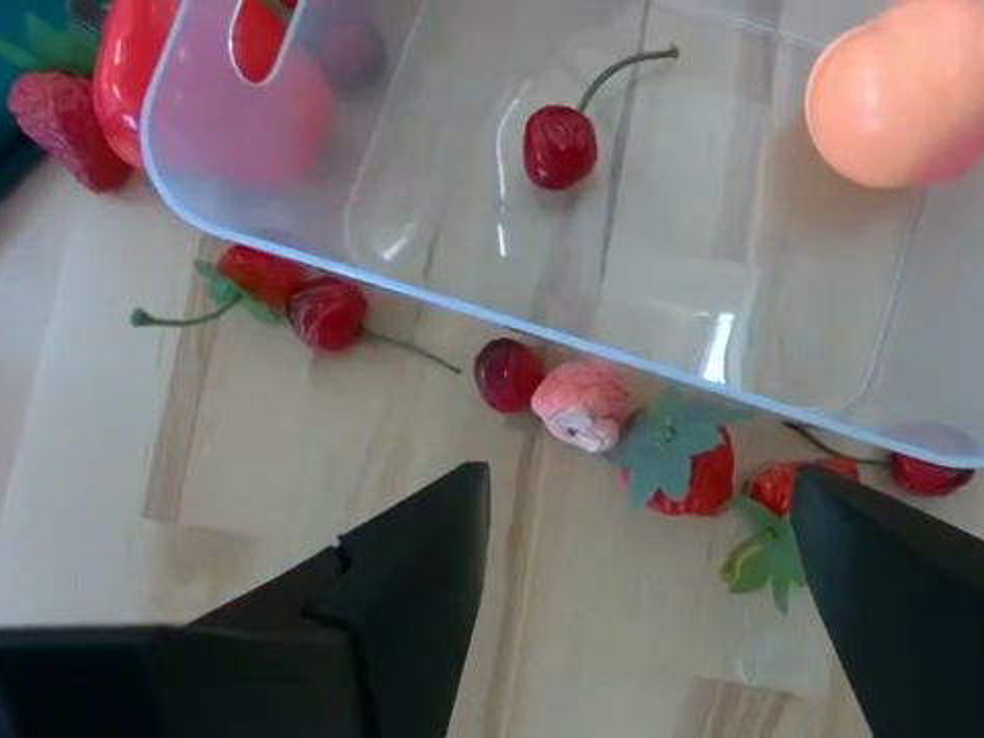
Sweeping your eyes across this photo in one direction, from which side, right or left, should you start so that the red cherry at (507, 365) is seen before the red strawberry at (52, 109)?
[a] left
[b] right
[b]
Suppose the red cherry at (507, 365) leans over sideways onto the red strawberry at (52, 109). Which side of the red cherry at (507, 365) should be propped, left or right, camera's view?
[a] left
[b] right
[a]
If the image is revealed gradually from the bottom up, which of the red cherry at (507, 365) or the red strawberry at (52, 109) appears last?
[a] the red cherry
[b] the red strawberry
[b]
